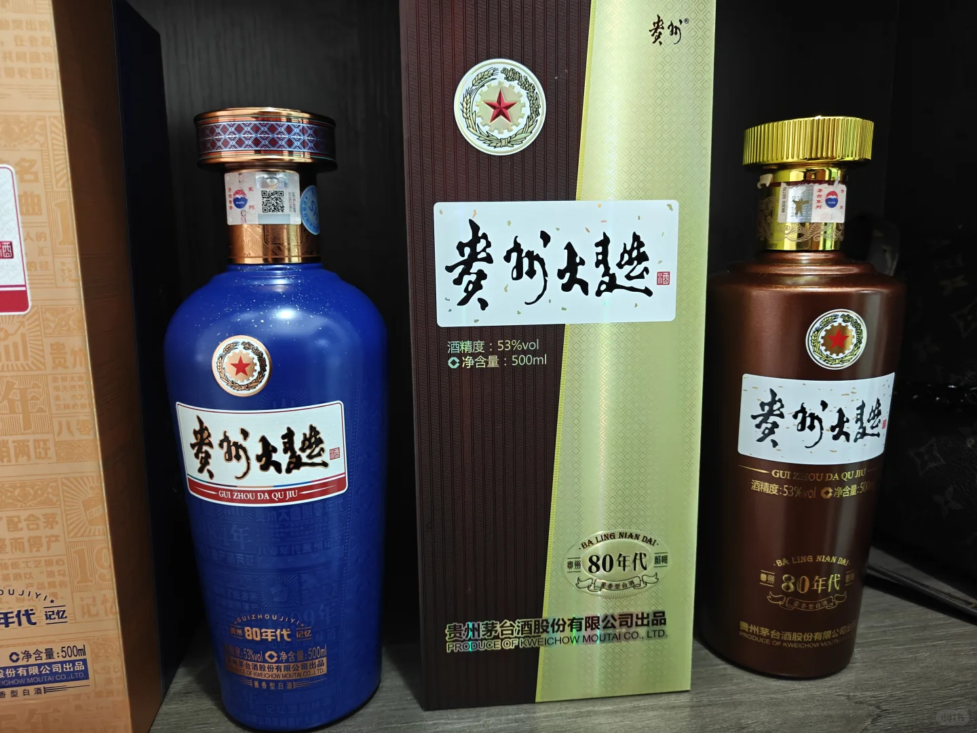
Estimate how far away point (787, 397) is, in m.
0.264
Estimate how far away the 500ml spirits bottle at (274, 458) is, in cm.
27.9
